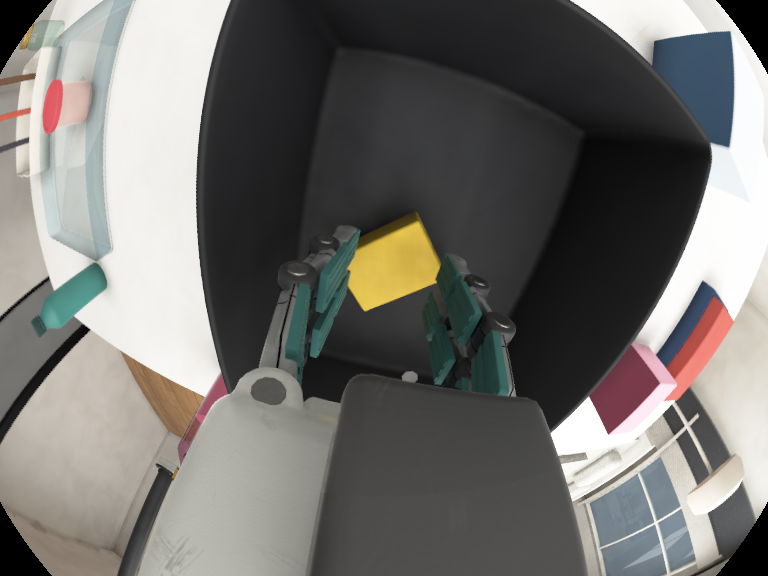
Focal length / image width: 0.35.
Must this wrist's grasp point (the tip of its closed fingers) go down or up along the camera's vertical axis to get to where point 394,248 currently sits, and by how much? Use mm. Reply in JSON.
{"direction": "up", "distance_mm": 29}

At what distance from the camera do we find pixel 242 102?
0.249 ft

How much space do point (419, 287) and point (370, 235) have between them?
0.05 m

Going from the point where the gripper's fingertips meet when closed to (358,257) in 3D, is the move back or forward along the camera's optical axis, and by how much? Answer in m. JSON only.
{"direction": "forward", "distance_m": 0.039}

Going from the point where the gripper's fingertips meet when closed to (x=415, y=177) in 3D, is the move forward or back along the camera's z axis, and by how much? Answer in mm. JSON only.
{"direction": "forward", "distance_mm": 36}

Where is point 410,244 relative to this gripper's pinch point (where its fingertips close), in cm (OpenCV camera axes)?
(1.4, -3.1, 3.2)

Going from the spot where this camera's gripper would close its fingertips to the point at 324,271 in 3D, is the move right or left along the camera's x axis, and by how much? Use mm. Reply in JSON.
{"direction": "left", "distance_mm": 28}

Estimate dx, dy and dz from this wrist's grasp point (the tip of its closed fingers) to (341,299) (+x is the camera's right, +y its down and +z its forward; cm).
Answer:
(-3.0, 0.6, 0.6)

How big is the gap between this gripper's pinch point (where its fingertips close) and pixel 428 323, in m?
0.03

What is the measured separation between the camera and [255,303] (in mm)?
152

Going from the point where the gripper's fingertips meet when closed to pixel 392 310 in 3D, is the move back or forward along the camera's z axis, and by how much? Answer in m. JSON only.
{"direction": "forward", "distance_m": 0.097}

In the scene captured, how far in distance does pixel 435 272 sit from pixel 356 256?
5.9 cm

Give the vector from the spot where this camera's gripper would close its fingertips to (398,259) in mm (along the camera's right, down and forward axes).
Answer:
(6, -21, 38)

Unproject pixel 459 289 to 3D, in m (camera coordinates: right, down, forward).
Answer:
(0.036, 0.001, 0.123)

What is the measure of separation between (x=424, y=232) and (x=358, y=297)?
0.07 metres

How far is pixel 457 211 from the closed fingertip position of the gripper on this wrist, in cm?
9.3

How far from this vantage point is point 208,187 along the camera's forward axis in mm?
78

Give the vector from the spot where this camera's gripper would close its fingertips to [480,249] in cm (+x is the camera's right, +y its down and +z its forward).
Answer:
(7.6, -3.3, 6.1)

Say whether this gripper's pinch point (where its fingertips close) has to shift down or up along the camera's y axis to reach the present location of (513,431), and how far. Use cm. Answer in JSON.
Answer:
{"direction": "down", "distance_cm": 1.8}

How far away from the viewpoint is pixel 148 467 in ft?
7.96
